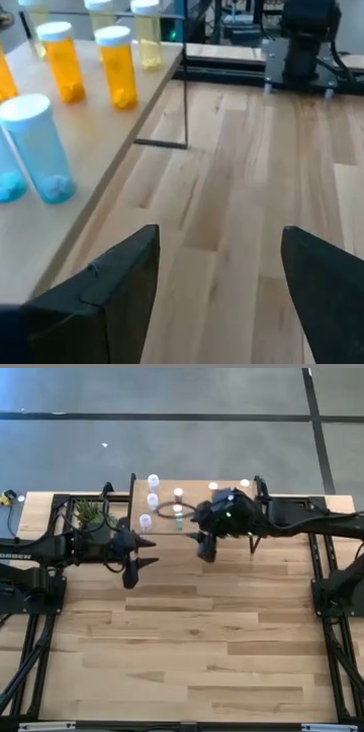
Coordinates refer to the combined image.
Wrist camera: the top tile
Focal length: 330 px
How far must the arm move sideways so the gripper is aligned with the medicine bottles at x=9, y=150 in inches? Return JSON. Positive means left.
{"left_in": 4.8}
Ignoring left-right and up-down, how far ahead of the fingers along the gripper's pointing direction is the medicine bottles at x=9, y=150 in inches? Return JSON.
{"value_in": 3.6}
